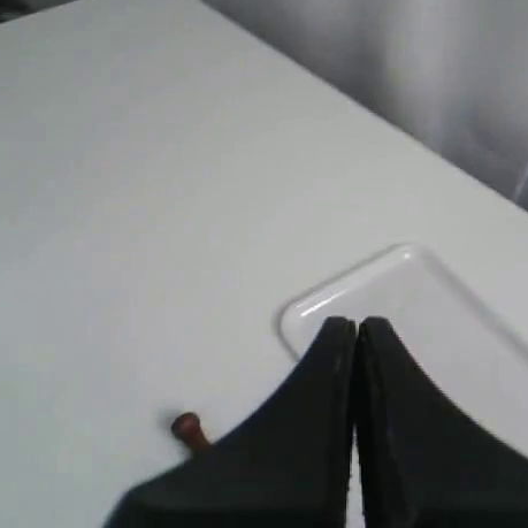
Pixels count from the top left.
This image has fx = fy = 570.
1. How far to the left or right of where the gripper is pointing is the knob @ x=186, y=428?
Options: right: 13.1 cm | left: 13.1 cm
left: 13.1 cm
2. As viewed from the wrist camera, by how much is the knob @ x=186, y=428 above or below the gripper's line?
Options: down: 24.4 cm | up: 24.4 cm
down: 24.4 cm
3. What's the along-axis gap between the gripper tips and the knob @ x=186, y=428?
Options: 46.3 cm | 28.4 cm | 75.5 cm | 123.2 cm
28.4 cm
